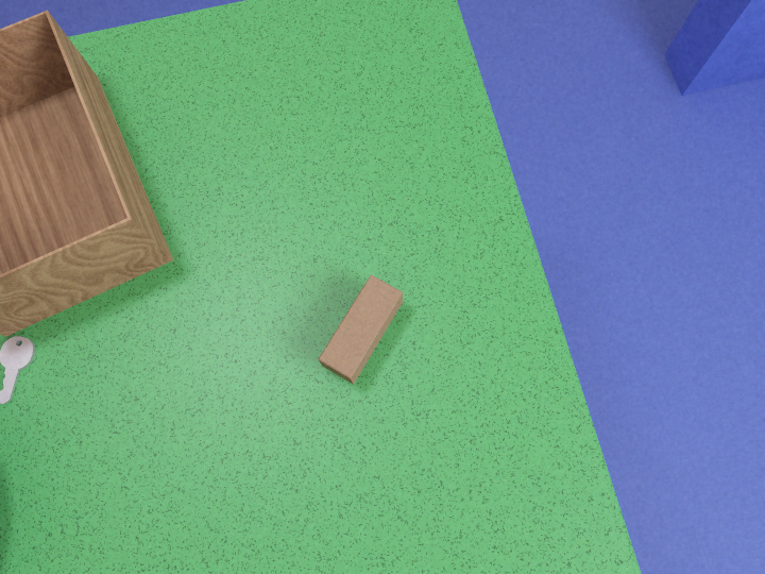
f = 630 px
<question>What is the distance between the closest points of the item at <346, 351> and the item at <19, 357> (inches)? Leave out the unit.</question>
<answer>7.5</answer>
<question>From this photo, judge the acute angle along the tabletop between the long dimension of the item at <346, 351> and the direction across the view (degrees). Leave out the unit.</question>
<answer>59</answer>
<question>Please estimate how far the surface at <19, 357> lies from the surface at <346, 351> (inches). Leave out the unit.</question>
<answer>8.5</answer>
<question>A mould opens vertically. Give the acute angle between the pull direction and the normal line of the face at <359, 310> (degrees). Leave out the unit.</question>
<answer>0</answer>
